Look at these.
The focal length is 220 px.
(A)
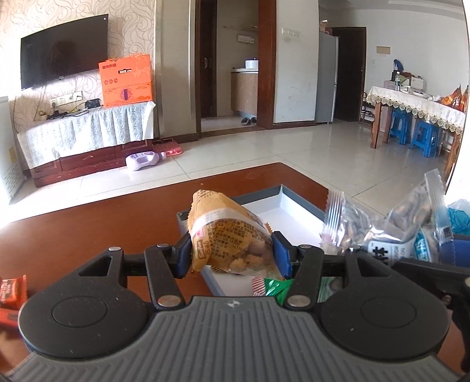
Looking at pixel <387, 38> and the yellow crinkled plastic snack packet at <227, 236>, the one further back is pixel <387, 38>.
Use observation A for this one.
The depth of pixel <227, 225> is 0.4 ft.
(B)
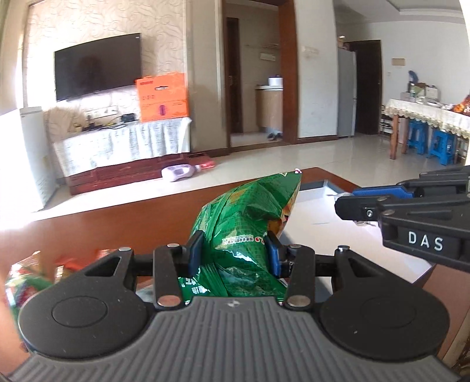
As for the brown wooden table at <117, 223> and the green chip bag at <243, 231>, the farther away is the brown wooden table.
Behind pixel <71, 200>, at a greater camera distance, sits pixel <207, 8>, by 1.0 ft.
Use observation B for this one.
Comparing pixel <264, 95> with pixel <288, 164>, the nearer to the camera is pixel <288, 164>.
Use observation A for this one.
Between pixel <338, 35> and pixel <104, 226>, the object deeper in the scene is pixel <338, 35>.
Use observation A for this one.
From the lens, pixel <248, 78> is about 10.1 ft away.
